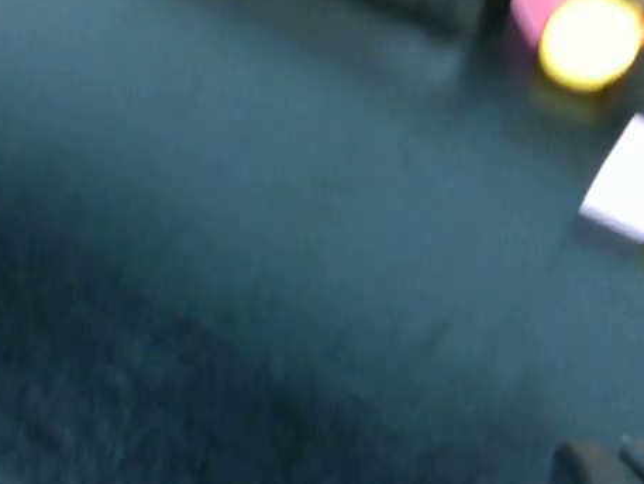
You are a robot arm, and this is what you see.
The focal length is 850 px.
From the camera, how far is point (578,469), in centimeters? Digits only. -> 10.8
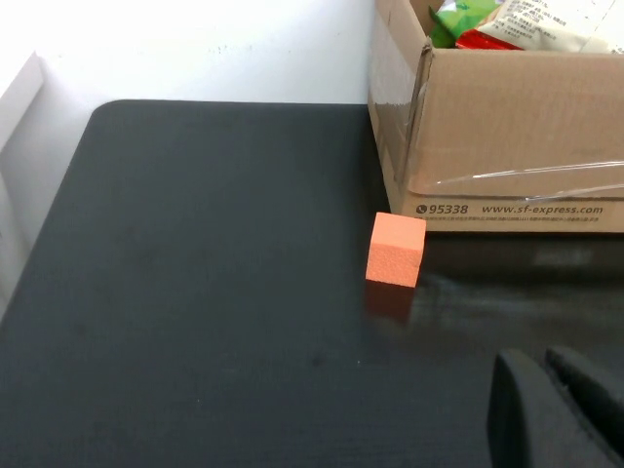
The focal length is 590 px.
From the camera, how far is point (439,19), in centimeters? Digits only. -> 52.5
